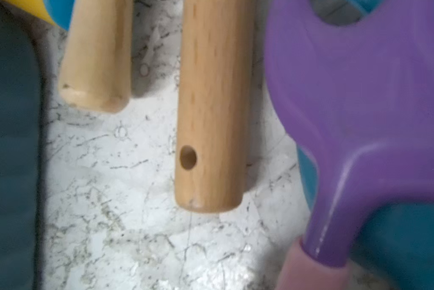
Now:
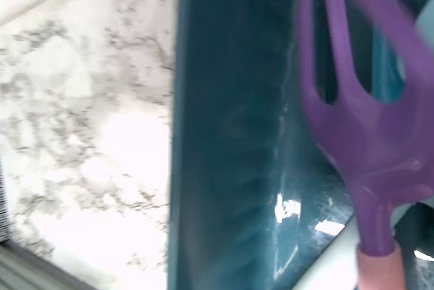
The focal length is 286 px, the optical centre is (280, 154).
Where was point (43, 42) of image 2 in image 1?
out of view
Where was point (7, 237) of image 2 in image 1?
out of view
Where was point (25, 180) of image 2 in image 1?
out of view
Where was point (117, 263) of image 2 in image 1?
out of view
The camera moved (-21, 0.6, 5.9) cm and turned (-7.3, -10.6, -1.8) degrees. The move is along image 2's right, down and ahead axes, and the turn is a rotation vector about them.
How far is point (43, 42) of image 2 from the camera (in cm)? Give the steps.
Match in image 1: out of view, so can't triangulate
Depth ≈ 28.2 cm
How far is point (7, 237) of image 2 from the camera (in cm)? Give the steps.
Match in image 1: out of view, so can't triangulate
Depth ≈ 40.8 cm
